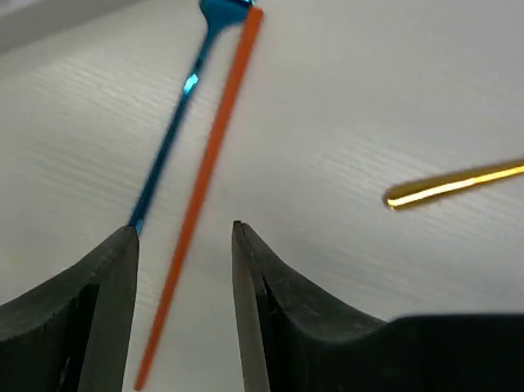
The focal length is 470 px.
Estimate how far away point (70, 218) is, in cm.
22.4
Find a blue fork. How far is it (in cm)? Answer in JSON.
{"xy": [186, 84], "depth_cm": 21.6}
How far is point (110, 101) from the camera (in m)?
0.221
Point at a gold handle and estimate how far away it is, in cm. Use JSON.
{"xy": [474, 181], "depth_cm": 20.7}
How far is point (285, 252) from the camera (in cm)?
21.5
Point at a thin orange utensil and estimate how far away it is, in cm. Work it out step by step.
Pixel: (204, 166)
Edges: (136, 390), (257, 9)
Size in the image = sqrt((257 - 136)^2 + (390 - 9)^2) = 400 px
Actual size: about 18.9 cm
Depth = focal length * actual size / size in the image = 470 * 18.9 / 400 = 22.2 cm
